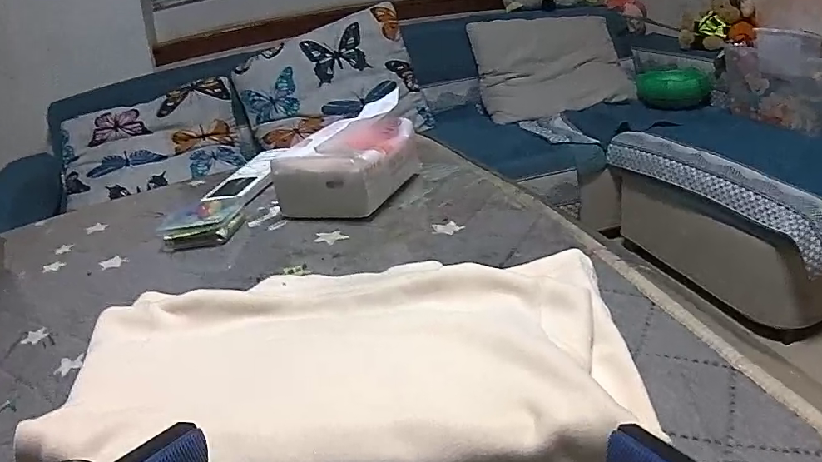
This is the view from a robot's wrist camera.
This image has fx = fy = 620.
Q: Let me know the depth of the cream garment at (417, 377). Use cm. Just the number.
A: 26
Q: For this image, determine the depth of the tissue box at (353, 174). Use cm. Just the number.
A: 48
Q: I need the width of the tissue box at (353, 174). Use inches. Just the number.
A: 3
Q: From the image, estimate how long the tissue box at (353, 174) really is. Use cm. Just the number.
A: 13
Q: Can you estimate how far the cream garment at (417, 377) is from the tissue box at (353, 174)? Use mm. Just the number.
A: 259
